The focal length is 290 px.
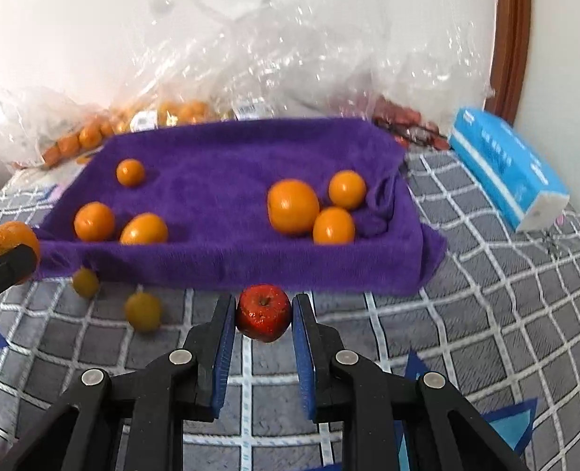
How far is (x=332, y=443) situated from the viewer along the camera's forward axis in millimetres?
126

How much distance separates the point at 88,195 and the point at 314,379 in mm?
304

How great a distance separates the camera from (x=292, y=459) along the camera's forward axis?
119 mm

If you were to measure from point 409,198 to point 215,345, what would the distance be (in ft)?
0.627

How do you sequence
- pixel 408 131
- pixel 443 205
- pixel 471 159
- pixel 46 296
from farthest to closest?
pixel 408 131 → pixel 471 159 → pixel 443 205 → pixel 46 296

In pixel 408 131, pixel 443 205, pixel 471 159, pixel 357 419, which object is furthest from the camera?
pixel 408 131

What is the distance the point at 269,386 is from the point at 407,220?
147 millimetres

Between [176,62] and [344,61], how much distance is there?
0.237 meters

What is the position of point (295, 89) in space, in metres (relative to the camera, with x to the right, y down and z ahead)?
(0.010, -0.176, 0.322)

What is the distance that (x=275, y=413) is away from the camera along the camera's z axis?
0.459 ft

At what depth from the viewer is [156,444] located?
43 mm

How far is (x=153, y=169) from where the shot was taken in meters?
0.309

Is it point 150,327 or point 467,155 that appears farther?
point 467,155

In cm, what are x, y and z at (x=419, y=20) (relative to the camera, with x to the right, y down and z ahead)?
(23.3, -36.0, 35.8)

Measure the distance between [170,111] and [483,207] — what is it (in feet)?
1.322

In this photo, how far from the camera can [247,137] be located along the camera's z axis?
32.8cm

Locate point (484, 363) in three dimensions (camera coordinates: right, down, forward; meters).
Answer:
(0.129, 0.083, 0.145)

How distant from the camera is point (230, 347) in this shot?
0.307 ft

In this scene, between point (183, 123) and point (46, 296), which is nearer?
point (46, 296)

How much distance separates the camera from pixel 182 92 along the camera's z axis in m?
0.361

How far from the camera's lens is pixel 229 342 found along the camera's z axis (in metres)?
0.092

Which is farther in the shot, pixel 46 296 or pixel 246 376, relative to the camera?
pixel 46 296

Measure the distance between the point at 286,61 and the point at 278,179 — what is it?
15.5cm
